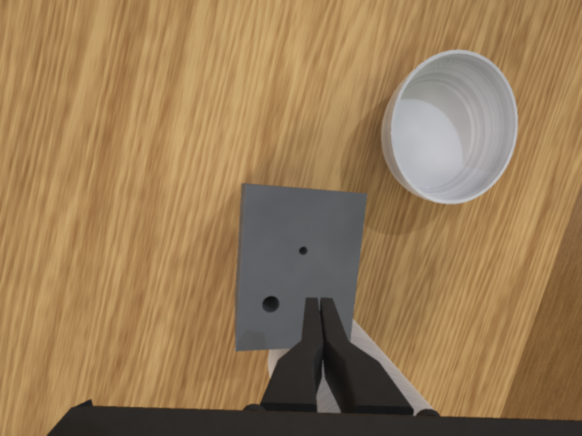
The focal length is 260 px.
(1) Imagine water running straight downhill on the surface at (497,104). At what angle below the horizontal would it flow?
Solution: 77°
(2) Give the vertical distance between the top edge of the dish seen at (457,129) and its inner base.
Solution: 2.7 centimeters
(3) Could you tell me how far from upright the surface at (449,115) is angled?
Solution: 90°
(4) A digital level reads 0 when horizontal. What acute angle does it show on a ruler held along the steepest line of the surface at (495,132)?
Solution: 72°
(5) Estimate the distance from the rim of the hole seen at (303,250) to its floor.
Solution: 0.5 centimeters
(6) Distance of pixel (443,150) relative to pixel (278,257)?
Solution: 16.5 centimeters
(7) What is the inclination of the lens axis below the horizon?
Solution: 76°
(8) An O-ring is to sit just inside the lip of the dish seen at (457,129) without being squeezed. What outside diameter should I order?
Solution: 9.6 centimeters
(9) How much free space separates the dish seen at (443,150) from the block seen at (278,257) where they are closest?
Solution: 4.1 centimeters
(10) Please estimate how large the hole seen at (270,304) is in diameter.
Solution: 0.9 centimeters
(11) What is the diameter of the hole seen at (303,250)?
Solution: 0.4 centimeters
